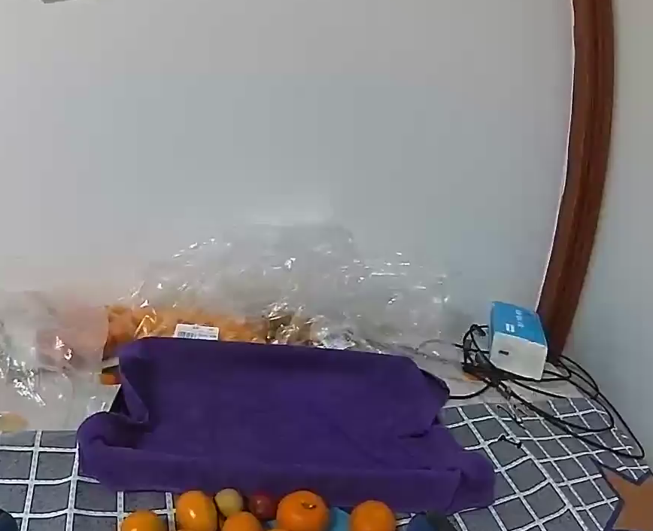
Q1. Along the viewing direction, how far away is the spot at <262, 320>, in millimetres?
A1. Somewhere near 611 millimetres.

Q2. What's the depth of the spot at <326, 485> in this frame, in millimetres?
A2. Around 356 millimetres.

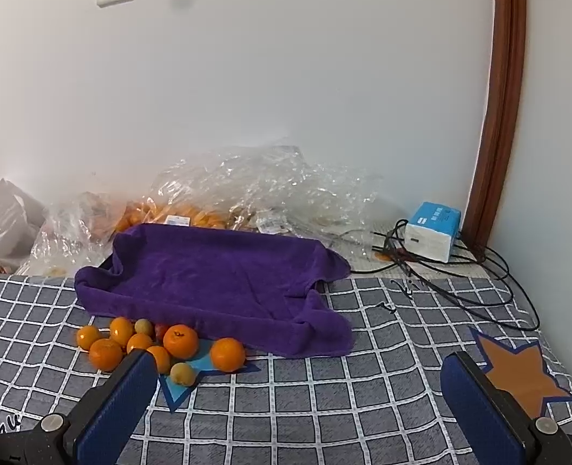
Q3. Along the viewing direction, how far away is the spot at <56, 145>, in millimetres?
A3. Somewhere near 634 millimetres.

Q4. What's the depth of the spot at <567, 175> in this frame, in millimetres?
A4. Around 405 millimetres.

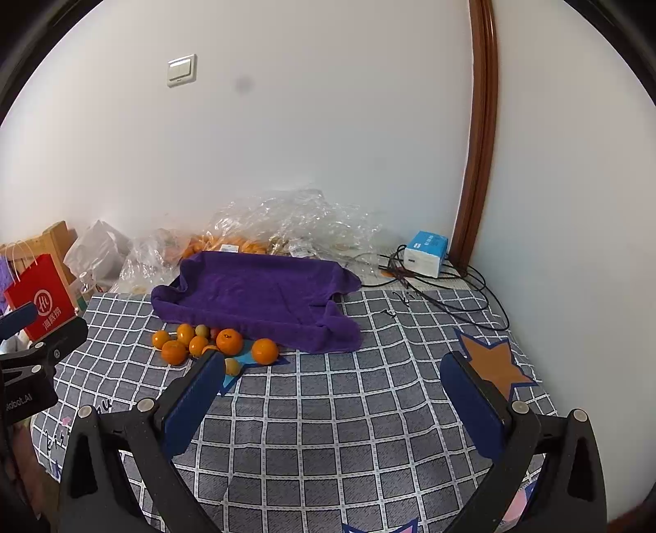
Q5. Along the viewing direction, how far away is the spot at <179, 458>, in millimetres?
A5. Somewhere near 204 millimetres.

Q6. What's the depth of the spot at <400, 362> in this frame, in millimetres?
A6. Around 354 millimetres.

